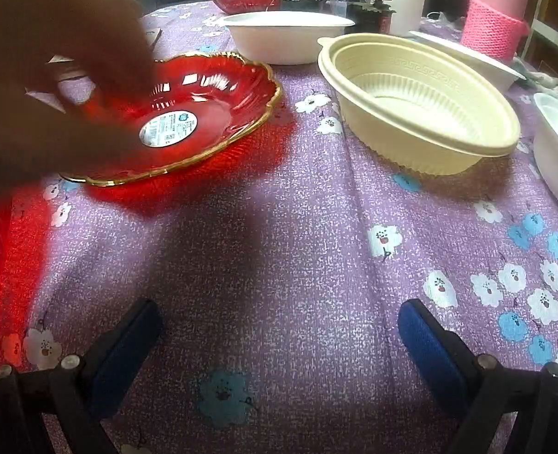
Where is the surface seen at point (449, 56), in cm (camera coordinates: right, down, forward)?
(13.6, -13.4, 16.5)

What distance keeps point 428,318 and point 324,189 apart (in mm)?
83

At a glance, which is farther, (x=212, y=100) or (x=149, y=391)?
(x=212, y=100)

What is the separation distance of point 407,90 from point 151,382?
249 millimetres

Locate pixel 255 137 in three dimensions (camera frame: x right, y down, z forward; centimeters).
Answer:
(-1.5, -5.6, 17.1)

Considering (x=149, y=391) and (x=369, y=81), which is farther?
(x=369, y=81)

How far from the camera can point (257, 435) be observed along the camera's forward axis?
0.268ft

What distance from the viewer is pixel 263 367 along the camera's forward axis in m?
0.10

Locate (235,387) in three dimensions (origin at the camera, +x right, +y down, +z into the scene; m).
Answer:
(-0.016, 0.059, 0.093)

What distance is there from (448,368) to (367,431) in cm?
4.0

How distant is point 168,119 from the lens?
186 millimetres

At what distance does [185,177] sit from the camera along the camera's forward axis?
15.2 centimetres

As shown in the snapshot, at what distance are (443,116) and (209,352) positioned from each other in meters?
0.22

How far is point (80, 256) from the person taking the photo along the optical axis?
0.12 meters

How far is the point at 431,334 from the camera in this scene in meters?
0.08

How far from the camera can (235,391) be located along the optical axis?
92 mm

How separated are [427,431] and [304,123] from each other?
183mm

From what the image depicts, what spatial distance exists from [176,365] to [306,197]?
0.10 metres

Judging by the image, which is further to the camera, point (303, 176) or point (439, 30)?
point (439, 30)

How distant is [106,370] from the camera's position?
6.4 centimetres

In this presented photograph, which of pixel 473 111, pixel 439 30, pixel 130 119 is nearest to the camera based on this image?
pixel 473 111

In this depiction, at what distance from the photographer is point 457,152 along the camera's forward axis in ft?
0.38

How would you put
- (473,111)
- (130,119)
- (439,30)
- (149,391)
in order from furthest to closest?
(439,30) → (130,119) → (473,111) → (149,391)
